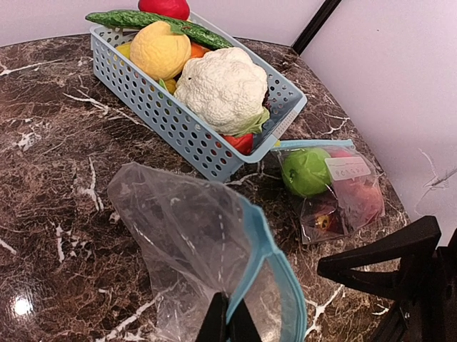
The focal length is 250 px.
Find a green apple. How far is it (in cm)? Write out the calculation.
Pixel: (307, 178)
Endpoints: (305, 148), (307, 197)
Apparent size = sqrt((307 - 305)^2 + (197 - 148)^2) = 49 px
True size ≈ 6.6 cm
Depth = focal length * true size / apparent size = 250 * 6.6 / 49 = 33.7 cm
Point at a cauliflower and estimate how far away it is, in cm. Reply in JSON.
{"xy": [223, 87], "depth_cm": 23.5}
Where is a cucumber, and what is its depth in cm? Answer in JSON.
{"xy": [118, 18], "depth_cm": 26.4}
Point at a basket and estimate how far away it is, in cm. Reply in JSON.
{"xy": [168, 117], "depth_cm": 28.2}
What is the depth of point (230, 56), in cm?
24.6
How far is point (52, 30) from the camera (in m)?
0.348
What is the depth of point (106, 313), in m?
0.194
